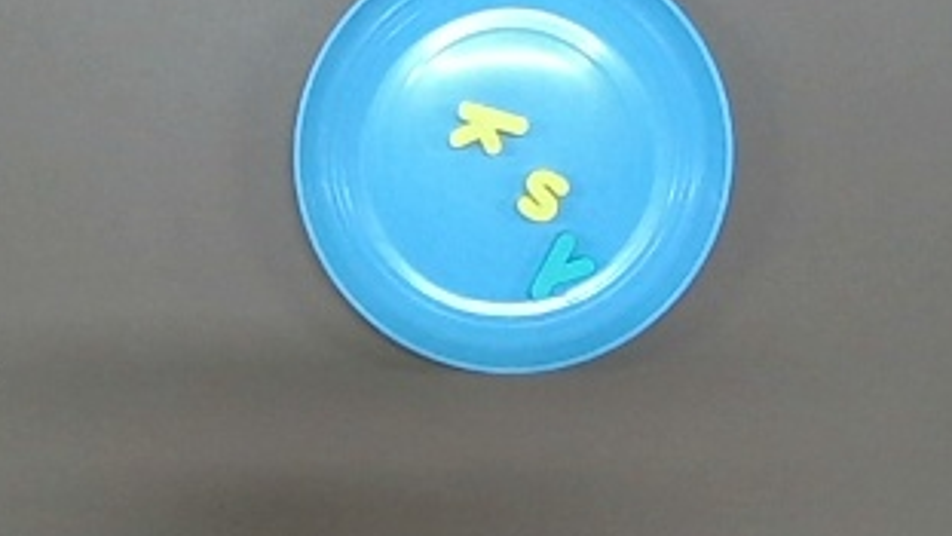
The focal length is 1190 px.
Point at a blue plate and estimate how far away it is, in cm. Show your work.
Pixel: (515, 114)
Endpoints: (358, 310), (668, 0)
Span in the image = sqrt((668 - 358)^2 + (310 - 0)^2) = 438 px
Actual span ≈ 19.7 cm
Distance = focal length * actual span / span in the image = 1190 * 19.7 / 438 = 53.5 cm
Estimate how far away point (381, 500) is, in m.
0.575
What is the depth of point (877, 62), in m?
0.560
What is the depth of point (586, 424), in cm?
57.4
